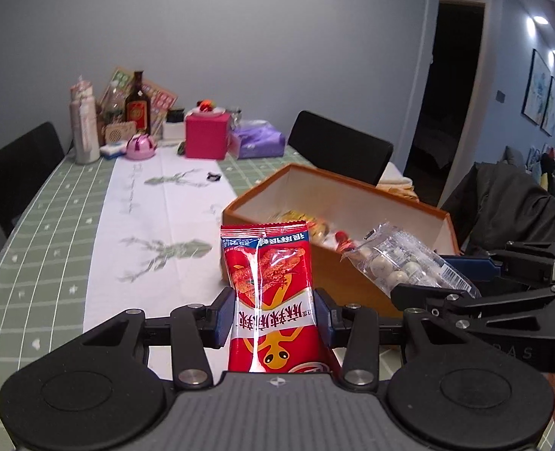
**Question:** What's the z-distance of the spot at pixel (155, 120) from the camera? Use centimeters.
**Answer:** 91.6 centimeters

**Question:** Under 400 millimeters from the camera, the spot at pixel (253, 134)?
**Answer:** No

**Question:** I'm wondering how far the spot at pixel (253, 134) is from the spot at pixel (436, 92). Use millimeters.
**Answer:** 2212 millimeters

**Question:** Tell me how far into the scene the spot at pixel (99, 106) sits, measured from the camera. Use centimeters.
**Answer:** 76.9 centimeters

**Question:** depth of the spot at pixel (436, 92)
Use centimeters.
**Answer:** 208.8 centimeters

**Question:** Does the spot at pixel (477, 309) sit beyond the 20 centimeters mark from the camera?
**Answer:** No

